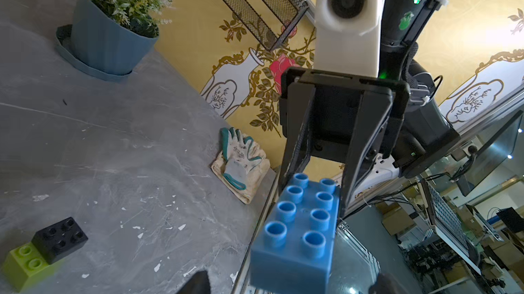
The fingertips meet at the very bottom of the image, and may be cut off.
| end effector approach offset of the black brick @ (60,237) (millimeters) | 119 |
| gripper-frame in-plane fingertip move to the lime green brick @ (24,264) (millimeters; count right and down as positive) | [-261, 108] |
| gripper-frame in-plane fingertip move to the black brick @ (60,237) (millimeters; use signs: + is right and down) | [-241, 98] |
